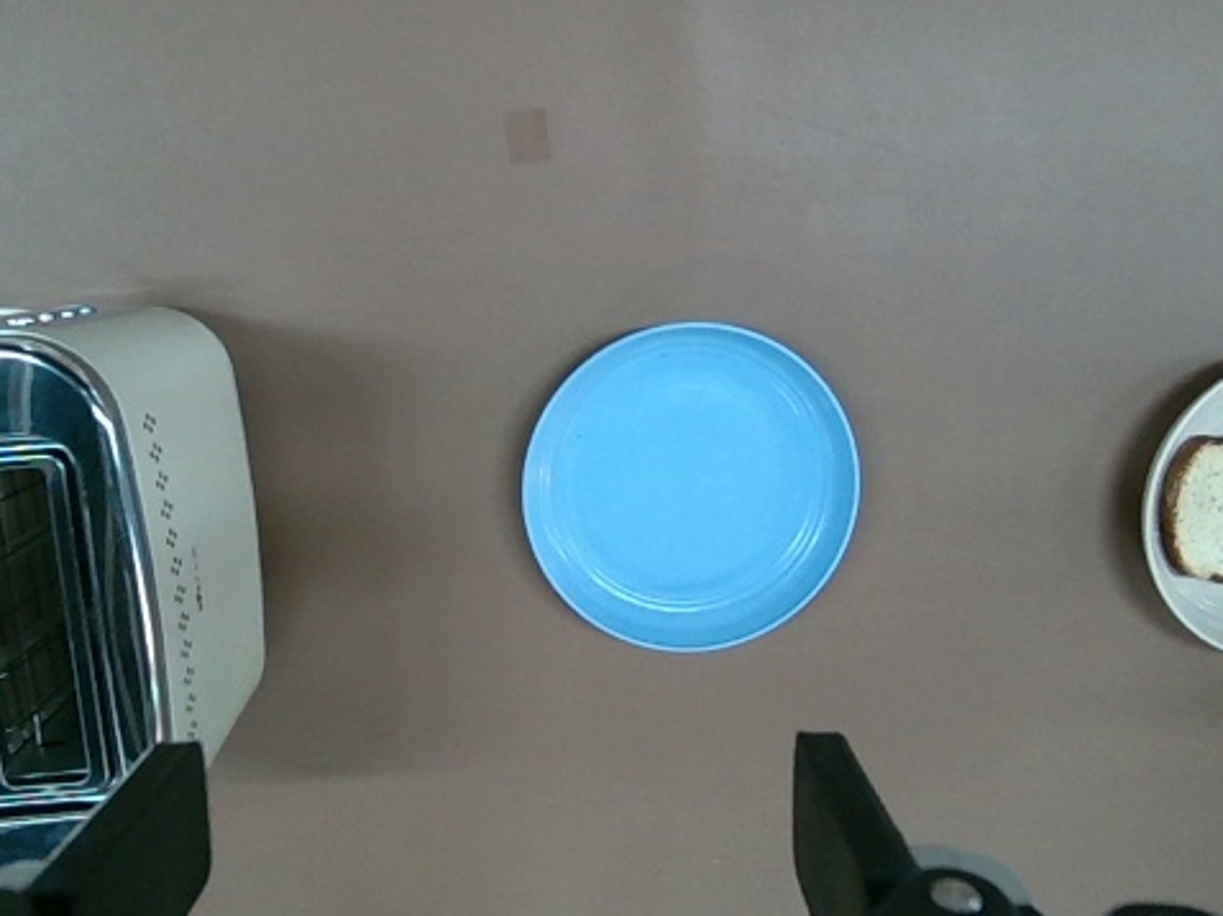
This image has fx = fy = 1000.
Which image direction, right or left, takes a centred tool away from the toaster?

Right.

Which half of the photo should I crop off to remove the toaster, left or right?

Left.

